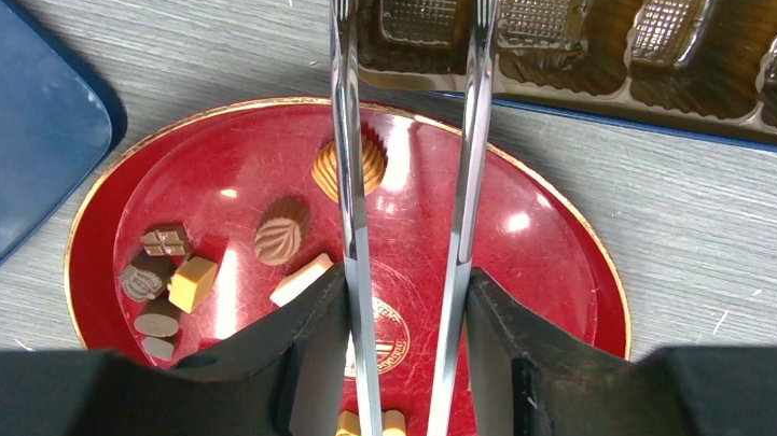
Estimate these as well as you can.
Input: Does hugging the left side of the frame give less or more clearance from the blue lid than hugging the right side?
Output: less
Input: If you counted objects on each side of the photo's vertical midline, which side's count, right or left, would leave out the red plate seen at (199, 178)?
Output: right
